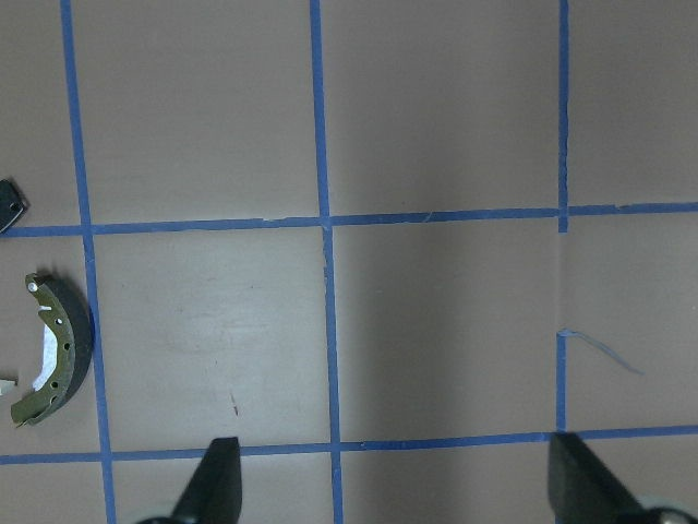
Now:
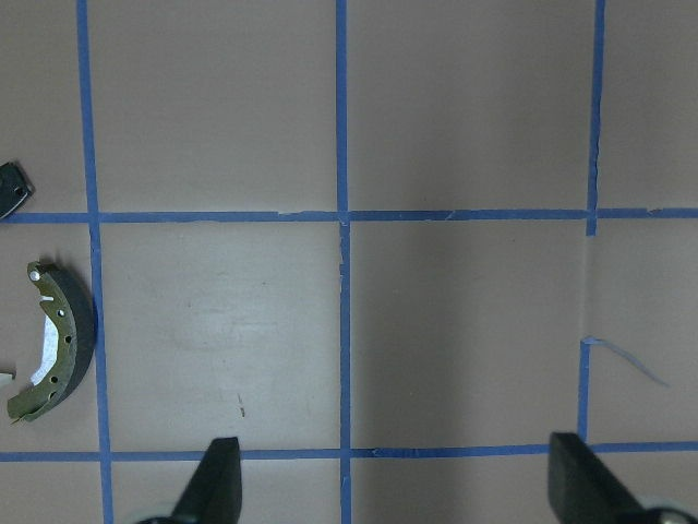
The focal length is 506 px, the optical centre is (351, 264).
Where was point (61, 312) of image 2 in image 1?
[59, 321]
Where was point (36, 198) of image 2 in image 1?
[31, 213]
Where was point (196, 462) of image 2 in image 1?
[195, 461]
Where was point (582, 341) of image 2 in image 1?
[558, 333]
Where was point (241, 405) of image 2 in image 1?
[234, 404]
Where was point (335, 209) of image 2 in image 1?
[317, 214]
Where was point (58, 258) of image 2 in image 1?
[54, 269]
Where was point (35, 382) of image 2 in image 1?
[37, 388]
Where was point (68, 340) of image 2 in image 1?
[66, 346]
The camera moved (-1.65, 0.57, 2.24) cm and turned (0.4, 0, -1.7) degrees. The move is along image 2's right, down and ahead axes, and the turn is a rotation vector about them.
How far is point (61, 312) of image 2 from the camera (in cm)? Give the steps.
In image 1: (59, 321)
Lens distortion: small
Corrected for the turn = (59, 321) rotated by (-0.4, 0, 1.7) degrees = (57, 316)
Shift in x = 57 - 61 = -4 px, too small to triangulate
Depth by eye ≈ 47.0 cm
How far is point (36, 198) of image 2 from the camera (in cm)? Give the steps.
In image 1: (31, 213)
Lens distortion: small
Corrected for the turn = (31, 213) rotated by (-0.4, 0, 1.7) degrees = (33, 207)
Shift in y = 207 - 198 = 9 px, too small to triangulate
Depth by eye ≈ 47.6 cm
